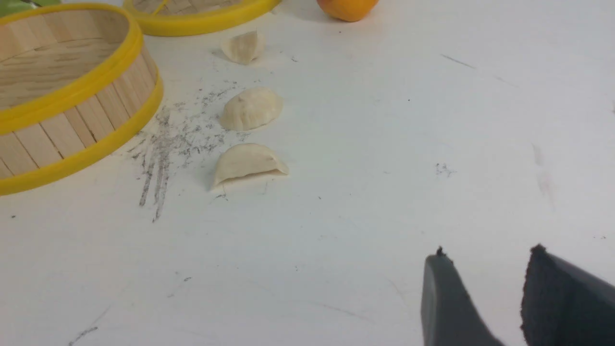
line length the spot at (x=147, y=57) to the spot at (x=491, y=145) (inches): 11.8
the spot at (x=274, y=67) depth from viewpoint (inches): 17.1
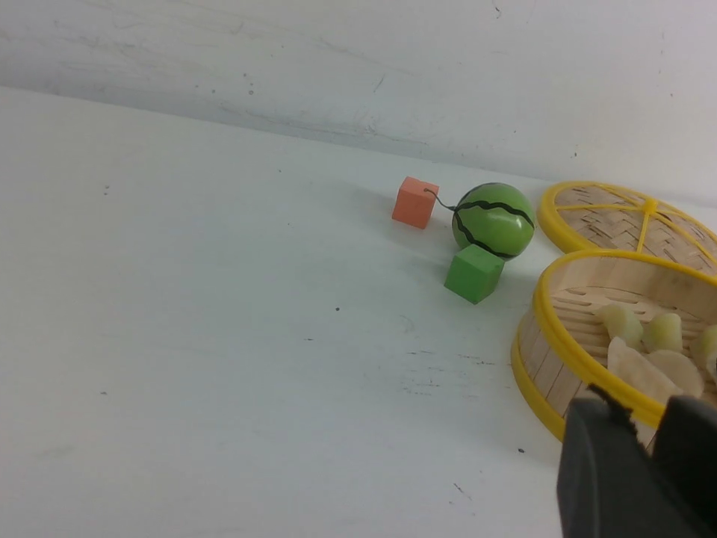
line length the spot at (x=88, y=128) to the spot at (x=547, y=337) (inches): 20.8
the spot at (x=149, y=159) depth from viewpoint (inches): 27.3
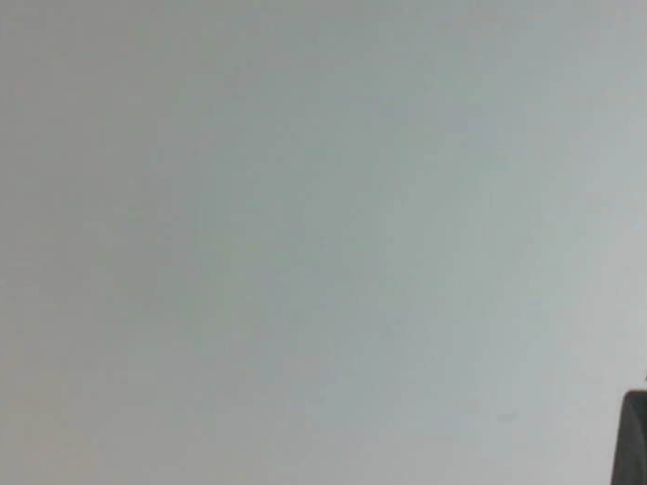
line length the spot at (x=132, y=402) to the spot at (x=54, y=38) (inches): 12.4
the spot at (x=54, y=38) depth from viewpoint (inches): 28.7
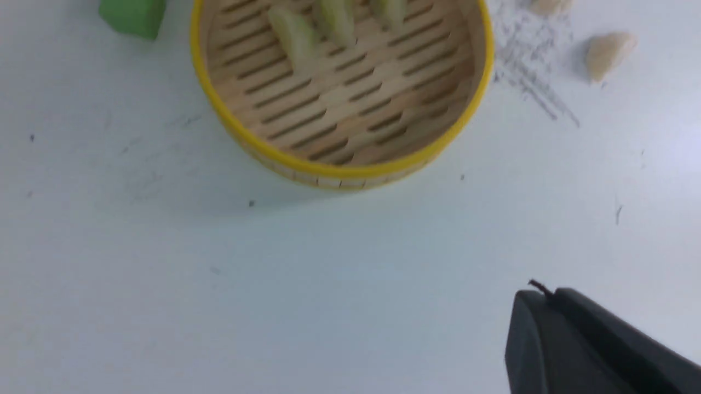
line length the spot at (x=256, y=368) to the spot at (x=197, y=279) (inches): 3.3
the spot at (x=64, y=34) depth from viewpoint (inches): 16.3
